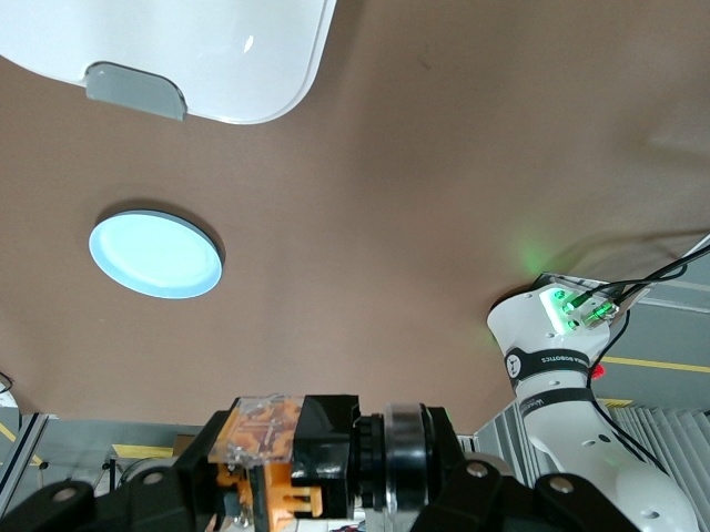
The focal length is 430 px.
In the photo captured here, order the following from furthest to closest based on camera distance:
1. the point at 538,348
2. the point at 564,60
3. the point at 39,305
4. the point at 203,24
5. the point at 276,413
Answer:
the point at 39,305 → the point at 538,348 → the point at 564,60 → the point at 203,24 → the point at 276,413

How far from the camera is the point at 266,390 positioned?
1018mm

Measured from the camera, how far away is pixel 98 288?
2.351ft

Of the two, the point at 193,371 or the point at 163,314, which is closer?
the point at 163,314

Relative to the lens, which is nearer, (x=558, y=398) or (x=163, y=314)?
(x=558, y=398)

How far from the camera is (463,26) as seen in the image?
1.378ft

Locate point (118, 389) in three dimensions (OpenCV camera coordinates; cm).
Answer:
(-56.2, 28.7, 100.1)

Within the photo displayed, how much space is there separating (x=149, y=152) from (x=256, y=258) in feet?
0.72

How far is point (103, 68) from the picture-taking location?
288 millimetres

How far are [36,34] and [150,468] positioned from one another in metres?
0.30

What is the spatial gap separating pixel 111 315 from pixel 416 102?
2.140 feet

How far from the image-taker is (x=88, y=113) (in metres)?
0.48

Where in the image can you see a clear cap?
(273,450)

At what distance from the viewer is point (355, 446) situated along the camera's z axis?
131 millimetres

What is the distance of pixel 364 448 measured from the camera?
0.13 metres

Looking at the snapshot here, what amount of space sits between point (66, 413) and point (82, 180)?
0.84 meters

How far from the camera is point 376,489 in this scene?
0.414 feet

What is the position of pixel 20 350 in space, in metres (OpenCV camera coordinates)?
(-0.683, 0.169, 0.862)
